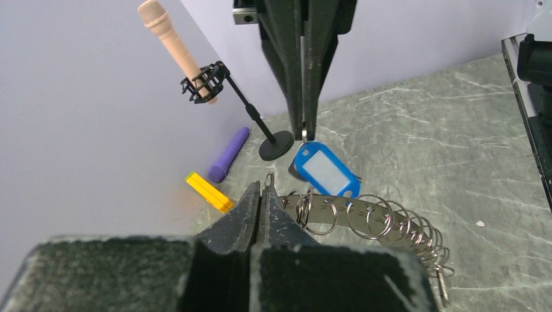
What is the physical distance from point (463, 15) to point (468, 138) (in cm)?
31.0

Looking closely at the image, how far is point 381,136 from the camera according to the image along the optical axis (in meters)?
0.604

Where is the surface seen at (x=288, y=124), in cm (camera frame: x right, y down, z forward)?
(4.1, -10.2, 86.1)

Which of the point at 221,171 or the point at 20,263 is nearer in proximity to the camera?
the point at 20,263

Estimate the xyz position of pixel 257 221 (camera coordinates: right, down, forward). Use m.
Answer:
(-0.006, 0.022, 0.096)

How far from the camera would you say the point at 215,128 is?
34.07 inches

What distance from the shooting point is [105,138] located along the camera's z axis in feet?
2.008

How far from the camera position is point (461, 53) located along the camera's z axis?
658mm

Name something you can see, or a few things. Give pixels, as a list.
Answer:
- ring (364,218)

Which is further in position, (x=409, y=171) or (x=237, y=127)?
(x=237, y=127)

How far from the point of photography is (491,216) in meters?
0.376

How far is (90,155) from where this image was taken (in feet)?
1.922

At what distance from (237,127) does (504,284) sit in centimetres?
77.4

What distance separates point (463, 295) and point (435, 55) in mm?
567

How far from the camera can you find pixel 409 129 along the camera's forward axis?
57.5 centimetres

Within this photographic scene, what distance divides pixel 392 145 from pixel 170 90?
575 mm

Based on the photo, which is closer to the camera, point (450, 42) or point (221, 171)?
point (450, 42)

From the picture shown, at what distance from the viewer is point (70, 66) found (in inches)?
22.57
